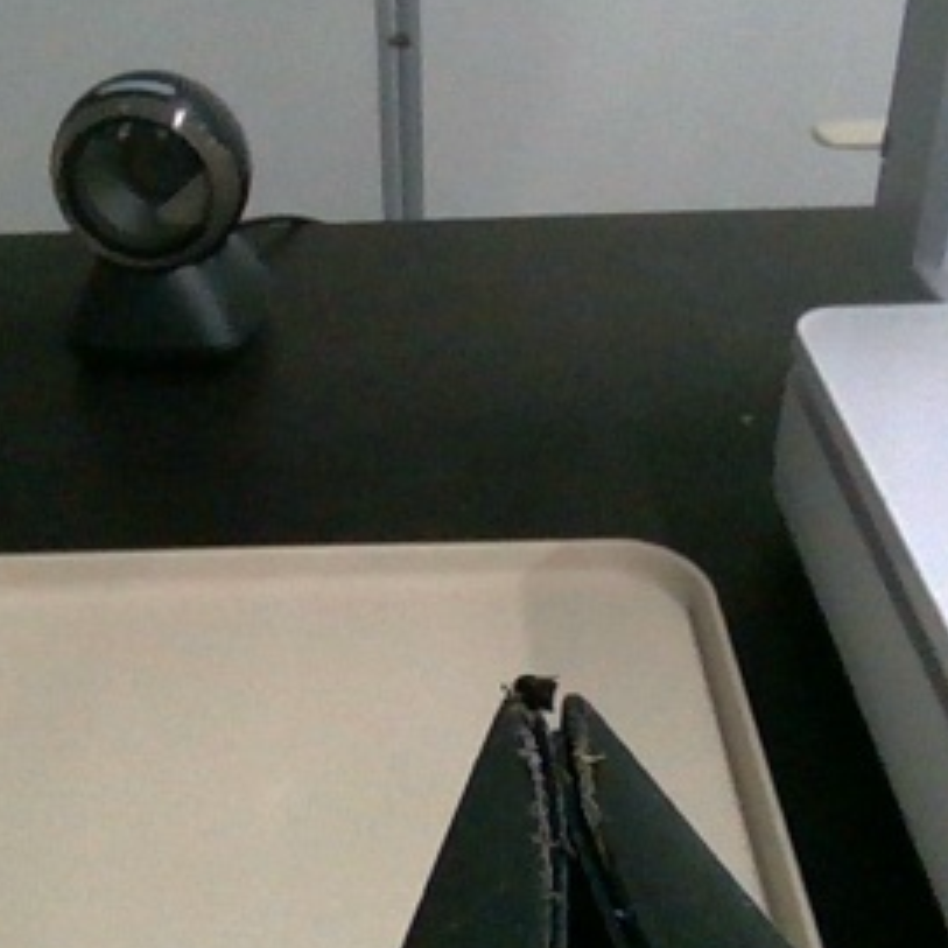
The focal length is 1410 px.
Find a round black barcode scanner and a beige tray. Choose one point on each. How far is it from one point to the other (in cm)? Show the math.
Round black barcode scanner: at (152, 152), depth ≈ 63.5 cm
Beige tray: at (106, 841), depth ≈ 43.0 cm
Difference in the image plane ≈ 25.0 cm
Depth difference = 63.5 − 43.0 = 20.5 cm
Distance = √(difference in the image plane² + depth difference²) = √(25.0² + 20.5²) = 32.3 cm
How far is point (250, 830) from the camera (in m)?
0.431
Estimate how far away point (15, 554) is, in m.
0.555
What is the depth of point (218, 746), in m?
0.462
